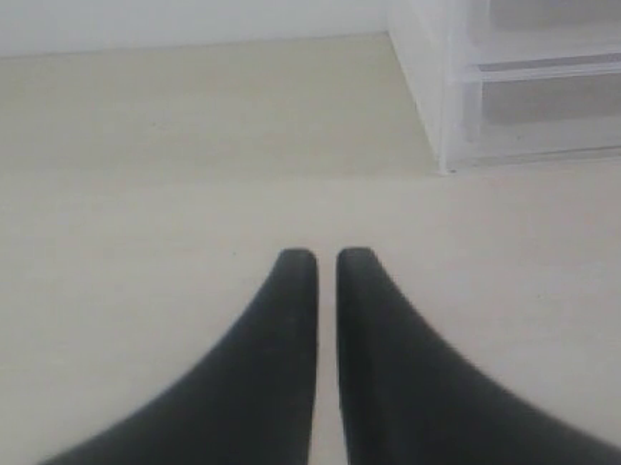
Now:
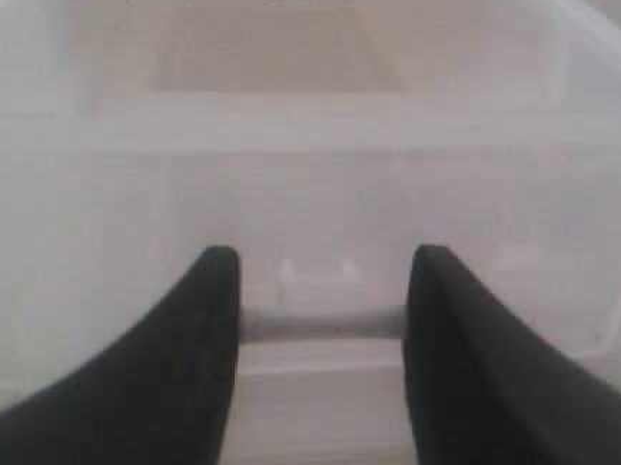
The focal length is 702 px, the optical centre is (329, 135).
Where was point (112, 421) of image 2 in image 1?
on the gripper
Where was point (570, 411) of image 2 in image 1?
on the gripper
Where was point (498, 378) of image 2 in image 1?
on the gripper
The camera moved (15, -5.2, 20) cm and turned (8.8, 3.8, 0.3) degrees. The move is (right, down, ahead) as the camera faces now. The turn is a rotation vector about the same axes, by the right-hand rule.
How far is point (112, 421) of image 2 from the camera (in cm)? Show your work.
Same point in image 1: it moves with the camera, so can't triangulate
Depth by eye ≈ 6.5 cm
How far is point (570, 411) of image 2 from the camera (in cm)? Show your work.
Same point in image 1: it moves with the camera, so can't triangulate
Depth by eye ≈ 6.6 cm
